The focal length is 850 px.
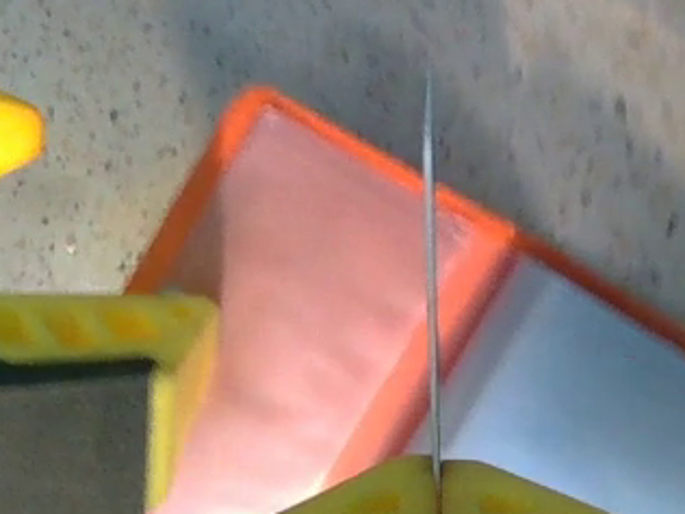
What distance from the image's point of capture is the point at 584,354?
179 millimetres

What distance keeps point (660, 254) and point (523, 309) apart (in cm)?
3.2

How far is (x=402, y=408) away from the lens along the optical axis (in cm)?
19.2

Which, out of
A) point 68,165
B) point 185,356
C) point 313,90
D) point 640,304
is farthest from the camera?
point 68,165

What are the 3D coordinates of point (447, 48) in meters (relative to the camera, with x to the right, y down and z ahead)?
(0.027, -0.053, 0.211)

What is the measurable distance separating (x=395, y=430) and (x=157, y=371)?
0.064 meters

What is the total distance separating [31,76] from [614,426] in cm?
21.8

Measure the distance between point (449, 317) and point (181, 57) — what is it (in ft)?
0.403

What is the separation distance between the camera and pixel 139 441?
153 mm

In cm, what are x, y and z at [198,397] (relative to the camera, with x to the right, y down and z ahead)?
(-2.8, 2.7, 17.3)

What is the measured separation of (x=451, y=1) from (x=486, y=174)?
0.047 m

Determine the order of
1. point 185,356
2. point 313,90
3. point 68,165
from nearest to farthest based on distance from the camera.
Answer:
1. point 185,356
2. point 313,90
3. point 68,165

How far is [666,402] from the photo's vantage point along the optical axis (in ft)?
0.561

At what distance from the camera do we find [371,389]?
194mm

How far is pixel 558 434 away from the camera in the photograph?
179 millimetres

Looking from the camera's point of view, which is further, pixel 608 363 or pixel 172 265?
pixel 172 265

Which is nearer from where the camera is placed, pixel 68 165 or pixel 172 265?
pixel 172 265

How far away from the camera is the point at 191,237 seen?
0.199 m

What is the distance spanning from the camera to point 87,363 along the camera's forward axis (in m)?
0.143

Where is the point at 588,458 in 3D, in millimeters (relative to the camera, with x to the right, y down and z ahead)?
(51, 42, 175)

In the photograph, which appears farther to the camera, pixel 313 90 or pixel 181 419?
pixel 313 90

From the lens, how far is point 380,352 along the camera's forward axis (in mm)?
193

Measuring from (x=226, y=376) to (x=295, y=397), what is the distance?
0.017 meters
